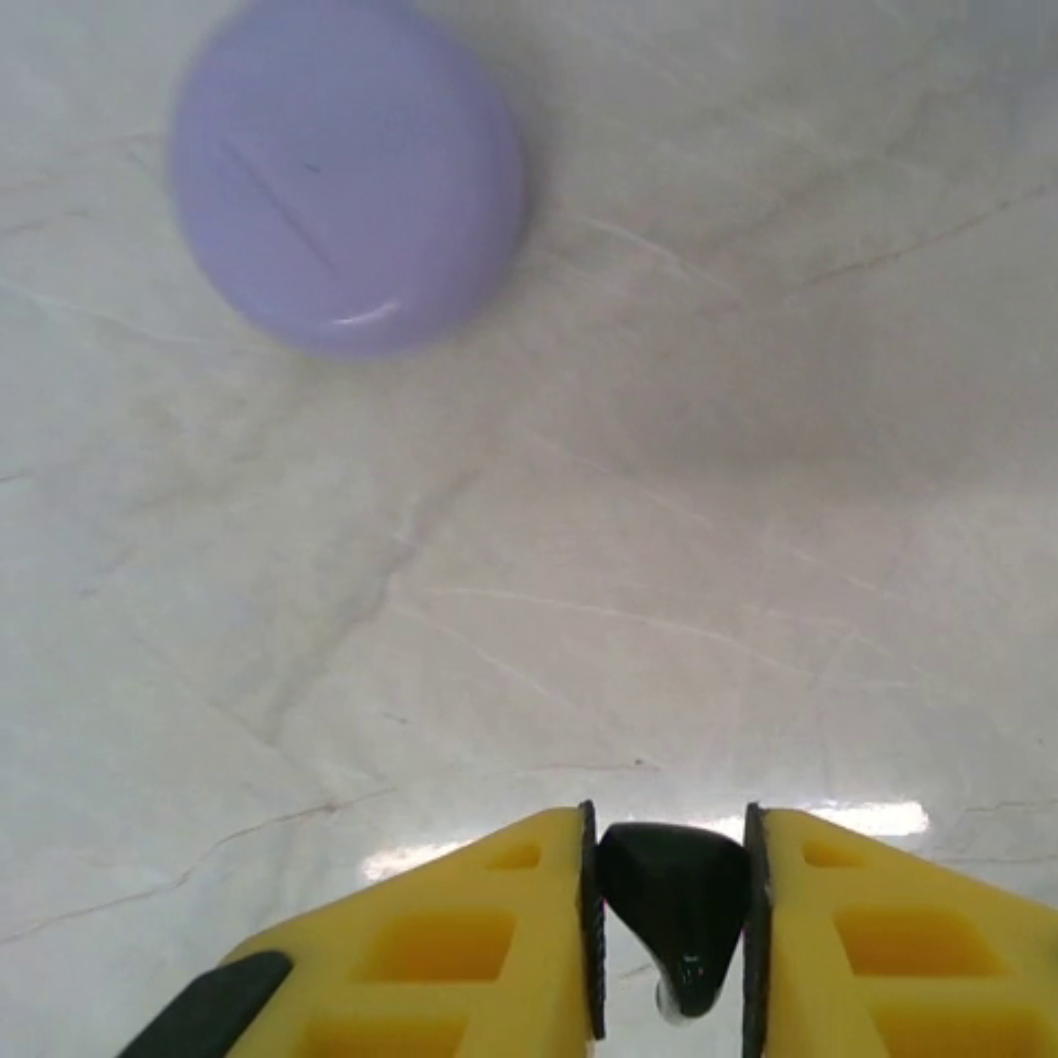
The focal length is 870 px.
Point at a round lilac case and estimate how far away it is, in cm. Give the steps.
Pixel: (349, 181)
Edge pixels: (170, 178), (525, 178)
Size in the image = 525 − 170 = 355 px
Real size ≈ 4.9 cm
Distance = focal length × real size / size in the image = 870 × 4.9 / 355 = 12.0 cm
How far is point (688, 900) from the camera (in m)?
0.082
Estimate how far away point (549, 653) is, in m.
0.147
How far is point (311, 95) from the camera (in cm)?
11.3
